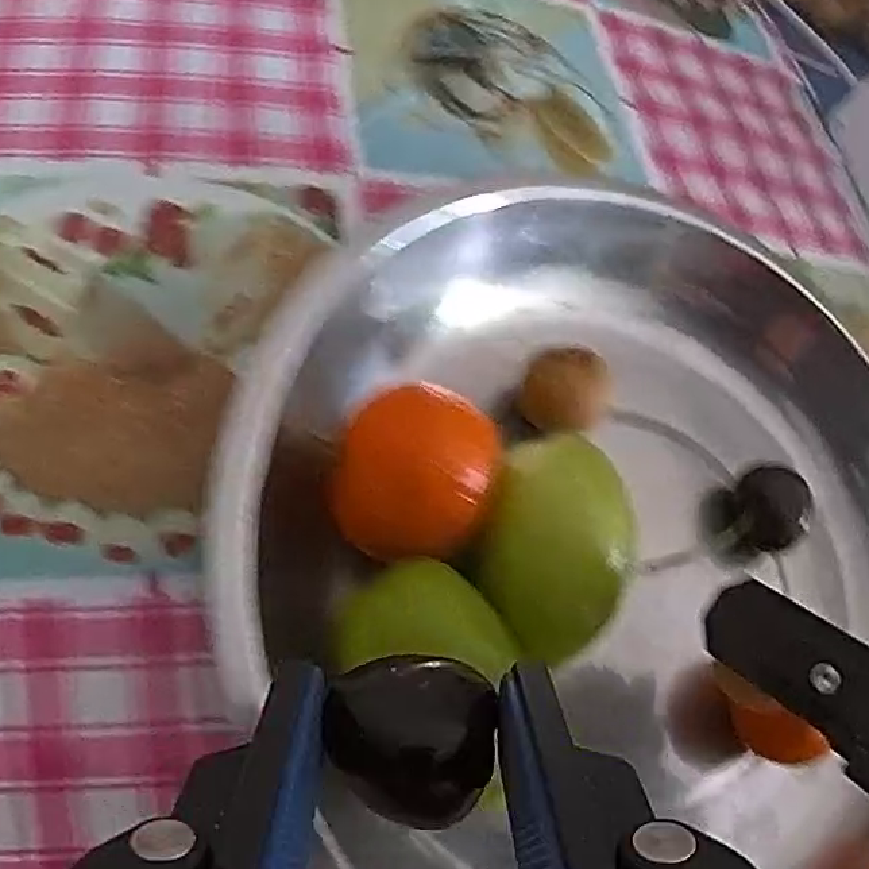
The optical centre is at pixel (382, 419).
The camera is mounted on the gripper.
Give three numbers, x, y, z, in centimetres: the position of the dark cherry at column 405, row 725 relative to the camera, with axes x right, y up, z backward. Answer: (0.1, -3.6, -11.1)
